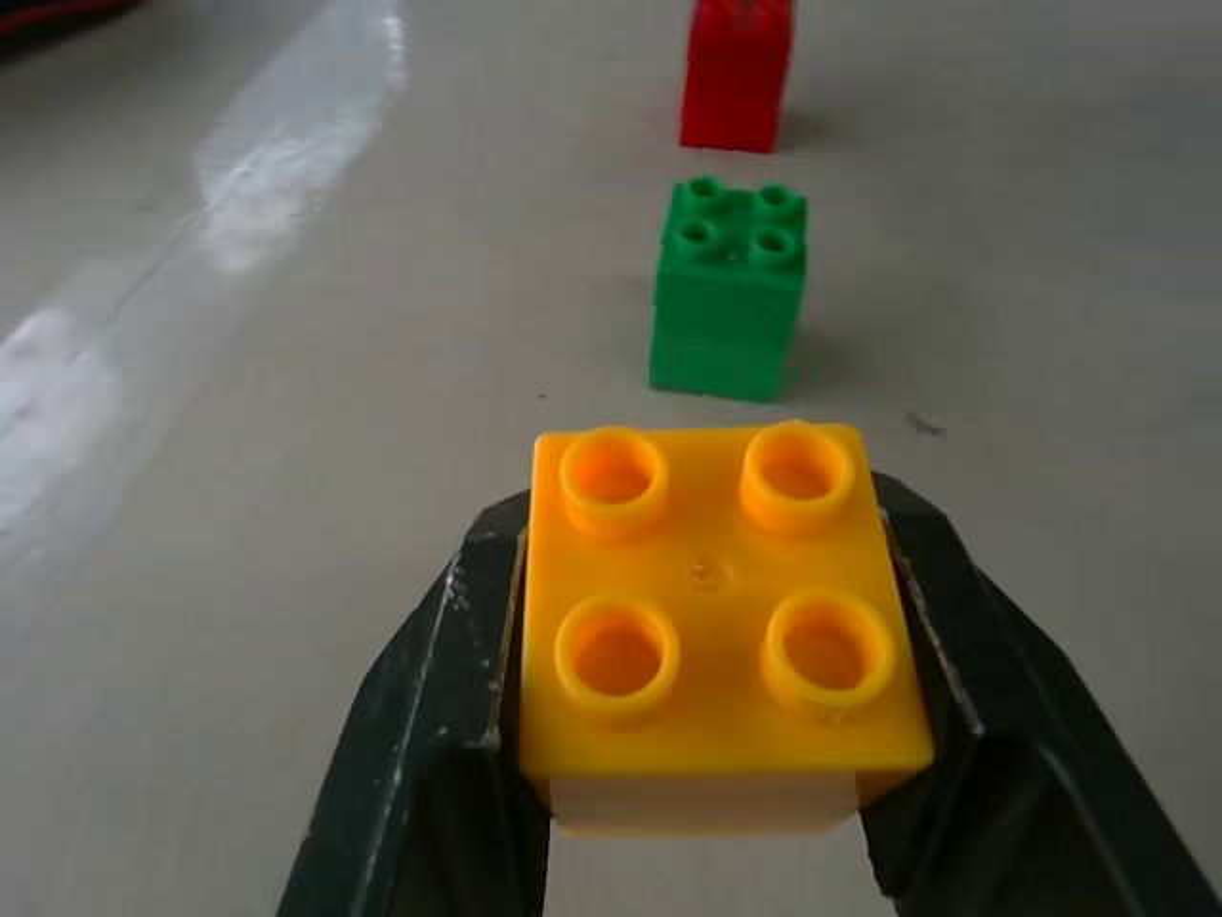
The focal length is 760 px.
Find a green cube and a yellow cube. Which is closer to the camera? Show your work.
Green cube: at (730, 289), depth ≈ 15.9 cm
Yellow cube: at (718, 619), depth ≈ 6.8 cm
Depths: 6.8 < 15.9
Closer to the camera: yellow cube
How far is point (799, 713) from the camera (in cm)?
6.3
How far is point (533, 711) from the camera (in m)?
0.064
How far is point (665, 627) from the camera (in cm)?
6.5
